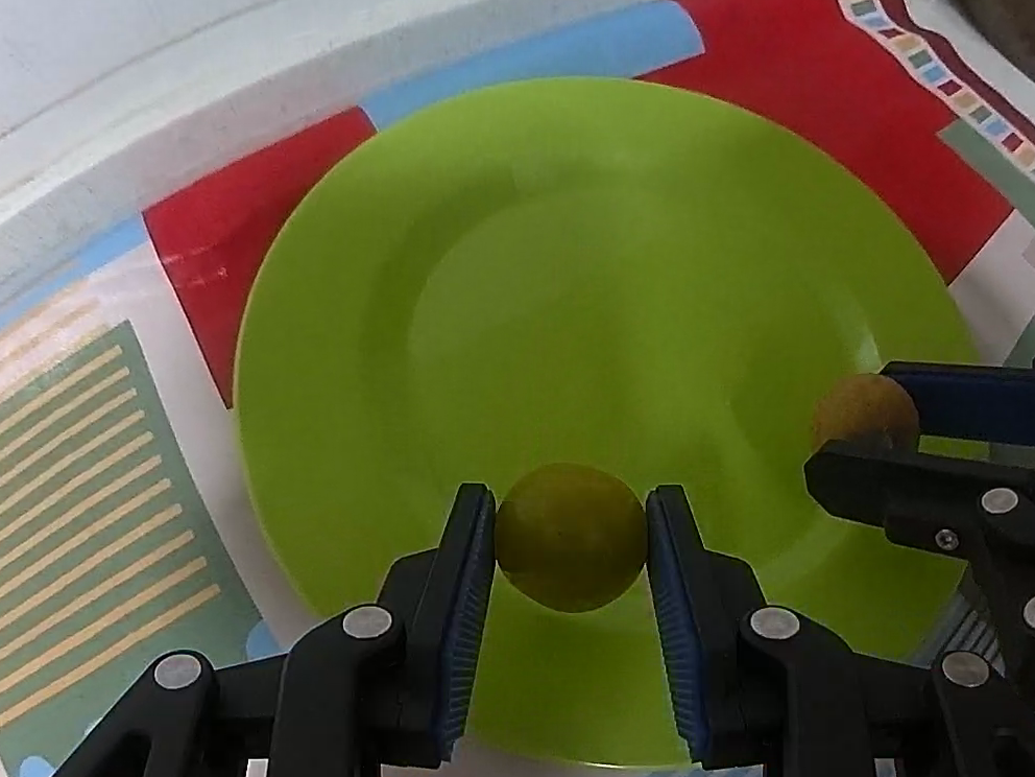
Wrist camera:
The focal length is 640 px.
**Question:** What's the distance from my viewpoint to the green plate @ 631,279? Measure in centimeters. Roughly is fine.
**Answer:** Approx. 20 centimeters.

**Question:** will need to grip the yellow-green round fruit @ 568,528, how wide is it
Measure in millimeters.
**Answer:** Approx. 27 millimeters.

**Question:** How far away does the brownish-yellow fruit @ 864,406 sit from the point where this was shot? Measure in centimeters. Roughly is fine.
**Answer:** Approx. 13 centimeters.

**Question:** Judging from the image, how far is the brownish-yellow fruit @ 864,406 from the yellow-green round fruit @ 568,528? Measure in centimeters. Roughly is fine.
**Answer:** Approx. 7 centimeters.

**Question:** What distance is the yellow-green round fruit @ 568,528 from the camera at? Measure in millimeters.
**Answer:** Approx. 107 millimeters.

